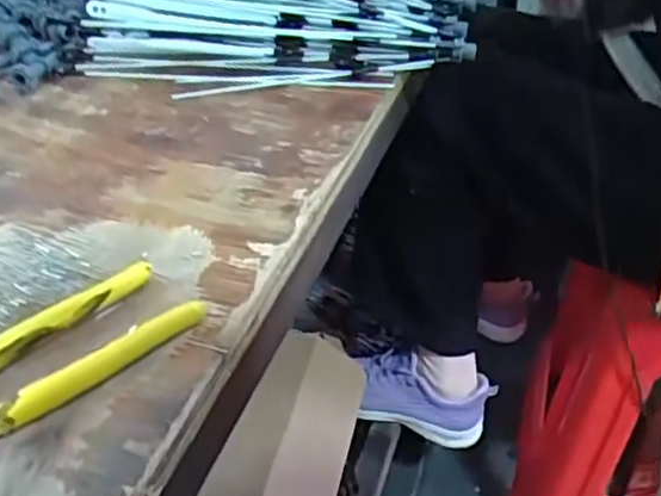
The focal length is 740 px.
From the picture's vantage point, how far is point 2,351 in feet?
1.127

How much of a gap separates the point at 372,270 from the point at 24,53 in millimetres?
603

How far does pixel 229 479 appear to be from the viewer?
0.850 metres

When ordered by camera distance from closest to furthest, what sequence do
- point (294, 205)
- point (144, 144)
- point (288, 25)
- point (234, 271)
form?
1. point (234, 271)
2. point (294, 205)
3. point (144, 144)
4. point (288, 25)

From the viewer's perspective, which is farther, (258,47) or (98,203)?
(258,47)

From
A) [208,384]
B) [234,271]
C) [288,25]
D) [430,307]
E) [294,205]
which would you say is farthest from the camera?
[430,307]

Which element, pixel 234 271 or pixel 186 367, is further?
pixel 234 271

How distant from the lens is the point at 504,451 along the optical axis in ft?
4.269

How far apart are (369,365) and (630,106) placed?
0.560m

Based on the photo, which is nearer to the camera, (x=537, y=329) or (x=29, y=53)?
(x=29, y=53)

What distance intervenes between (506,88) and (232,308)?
61.8 centimetres

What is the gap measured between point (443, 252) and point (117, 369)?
0.807 meters

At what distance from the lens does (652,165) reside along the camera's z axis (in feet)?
2.577

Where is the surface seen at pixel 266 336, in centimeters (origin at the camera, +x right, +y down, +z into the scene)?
(-3.5, 4.9, 40.6)

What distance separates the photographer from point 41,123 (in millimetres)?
555

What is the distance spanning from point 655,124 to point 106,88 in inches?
20.81

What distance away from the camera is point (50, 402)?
32.6 centimetres

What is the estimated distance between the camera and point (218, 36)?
60.7 centimetres

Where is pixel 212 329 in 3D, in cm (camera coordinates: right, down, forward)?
(-5.8, 4.1, 36.9)

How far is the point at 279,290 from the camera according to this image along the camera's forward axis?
0.403m

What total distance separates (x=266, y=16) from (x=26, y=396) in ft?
1.299

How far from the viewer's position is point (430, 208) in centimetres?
99.8

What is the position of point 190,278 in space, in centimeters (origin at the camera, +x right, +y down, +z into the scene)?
(-7.5, 1.6, 40.0)
